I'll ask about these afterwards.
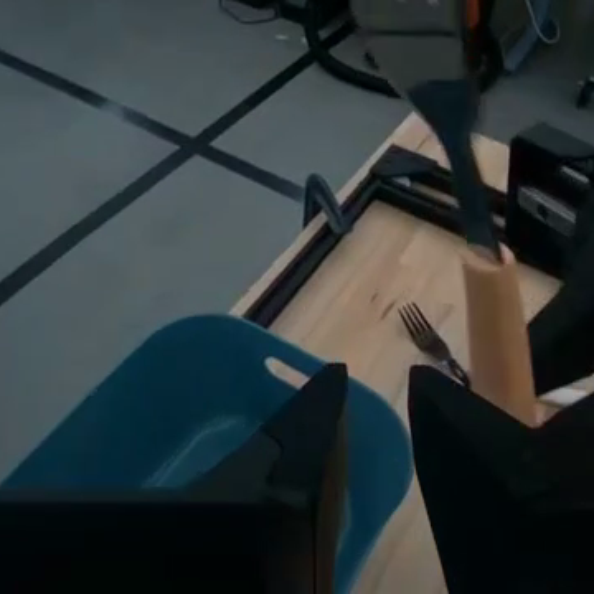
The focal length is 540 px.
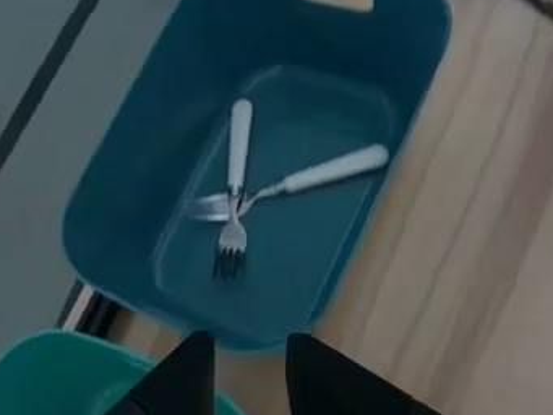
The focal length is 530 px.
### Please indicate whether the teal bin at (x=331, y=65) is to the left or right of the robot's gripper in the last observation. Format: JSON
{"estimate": "right"}

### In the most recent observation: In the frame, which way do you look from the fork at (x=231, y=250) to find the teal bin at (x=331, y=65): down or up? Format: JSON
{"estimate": "up"}

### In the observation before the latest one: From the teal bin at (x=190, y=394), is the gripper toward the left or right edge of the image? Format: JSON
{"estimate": "right"}

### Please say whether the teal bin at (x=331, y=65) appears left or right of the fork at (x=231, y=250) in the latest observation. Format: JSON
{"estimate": "right"}

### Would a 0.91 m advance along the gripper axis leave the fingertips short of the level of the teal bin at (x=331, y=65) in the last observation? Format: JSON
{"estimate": false}

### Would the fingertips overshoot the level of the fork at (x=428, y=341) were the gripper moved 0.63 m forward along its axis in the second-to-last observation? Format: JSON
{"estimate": true}

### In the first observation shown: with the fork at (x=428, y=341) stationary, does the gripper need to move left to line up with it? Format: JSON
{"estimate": false}

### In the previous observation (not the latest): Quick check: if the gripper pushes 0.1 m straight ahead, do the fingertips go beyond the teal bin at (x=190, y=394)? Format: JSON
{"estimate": false}

